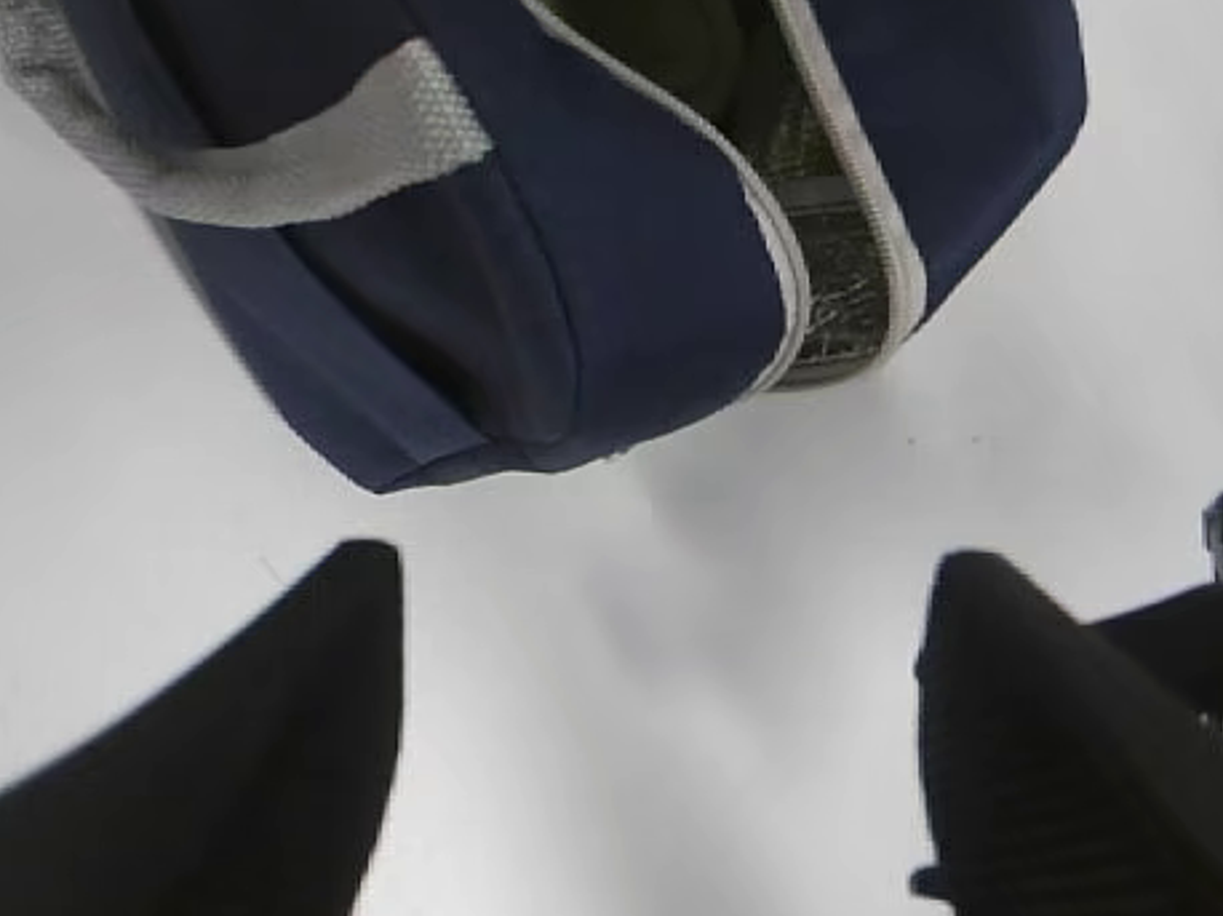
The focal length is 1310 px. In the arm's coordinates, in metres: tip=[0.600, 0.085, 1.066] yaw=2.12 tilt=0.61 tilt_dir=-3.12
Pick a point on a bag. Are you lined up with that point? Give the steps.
Bag: pixel (572, 89)
Going straight down, the gripper lands at: (336, 560)
Gap right in the picture: about 0.007 m
Gap up in the picture: about 0.077 m
Picture right, in the arm's axes = (cos(yaw), sin(yaw)) = (cos(2.12), sin(2.12)) = (-0.522, 0.853)
Picture up, in the arm's axes = (-sin(yaw), cos(yaw)) = (-0.853, -0.522)
Move = gap right * picture right + gap up * picture up = 0.007 * (-0.522, 0.853) + 0.077 * (-0.853, -0.522) = (-0.069, -0.034) m
New position = tip + move = (0.600, 0.085) + (-0.069, -0.034) = (0.531, 0.051) m
Distance to move = sqrt((-0.069)^2 + (-0.034)^2) = 0.077 m
Lined up (within 0.02 m)? 0.077 >= 0.02, so no
